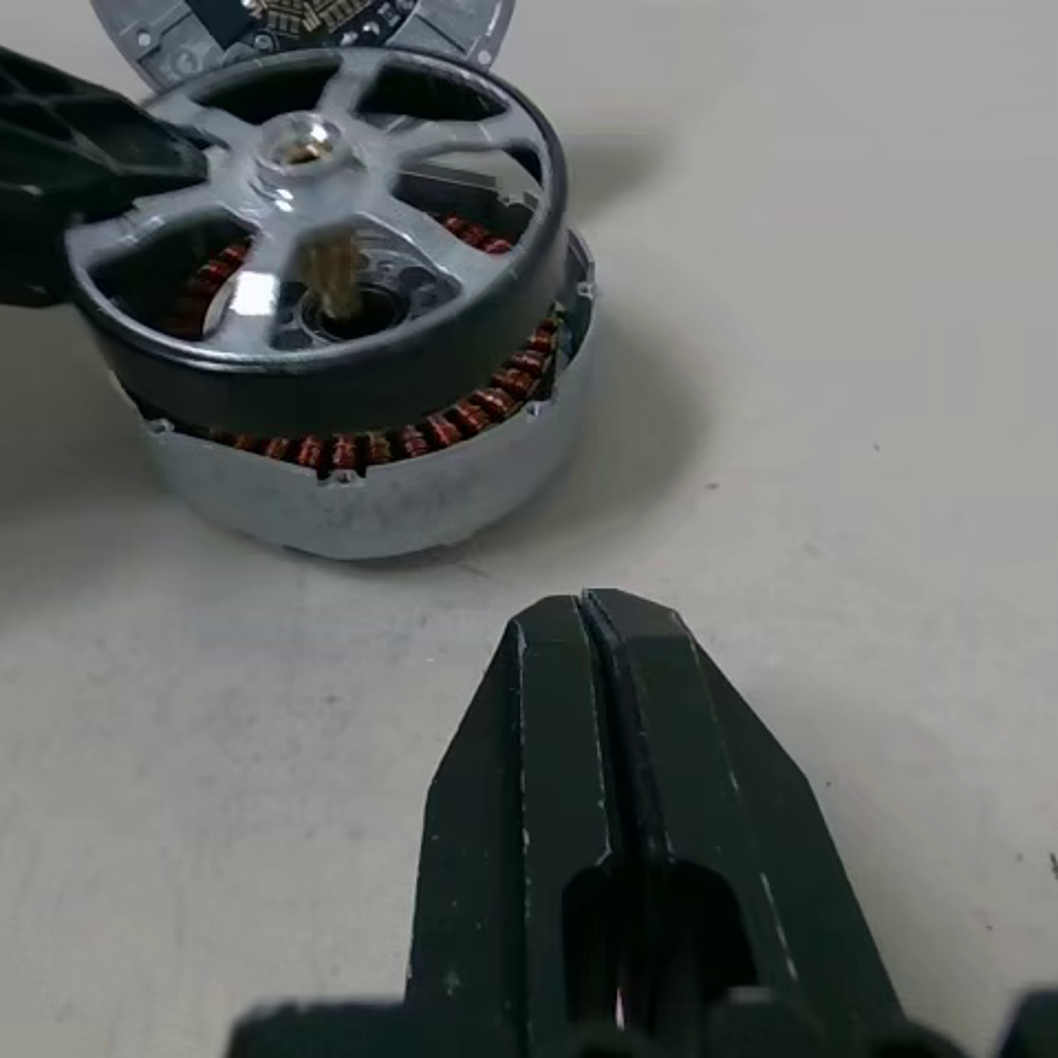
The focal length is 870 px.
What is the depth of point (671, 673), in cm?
7.5
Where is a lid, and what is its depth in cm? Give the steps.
Pixel: (170, 42)
Edge pixels: (117, 44), (499, 44)
Size in the image = 499 − 117 = 382 px
Physical size ≈ 7.8 cm
Distance from the camera = focal length × physical size ÷ size in the image = 870 × 7.8 ÷ 382 = 17.8 cm
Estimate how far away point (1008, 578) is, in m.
0.153
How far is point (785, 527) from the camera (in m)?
0.161
